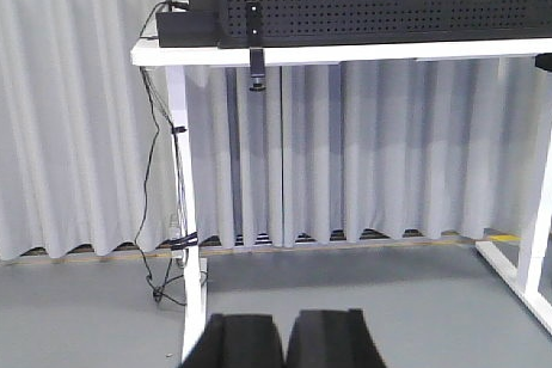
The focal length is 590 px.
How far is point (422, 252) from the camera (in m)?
2.182
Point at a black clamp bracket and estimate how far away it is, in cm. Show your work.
Position in the image: (255, 28)
Edge pixels: (253, 1), (258, 91)
Size in pixels = sqrt((258 - 253)^2 + (91 - 1)^2) = 90 px
Actual size ≈ 17.9 cm
Distance from the camera = focal length * actual size / size in pixels = 590 * 17.9 / 90 = 117.3 cm
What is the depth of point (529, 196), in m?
1.777
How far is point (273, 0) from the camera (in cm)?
120.1
